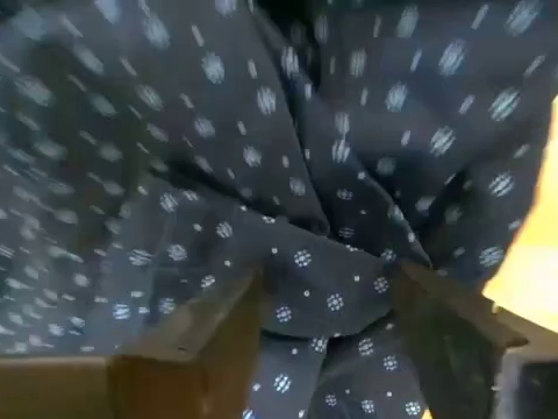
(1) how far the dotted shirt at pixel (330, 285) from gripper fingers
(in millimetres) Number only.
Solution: 3
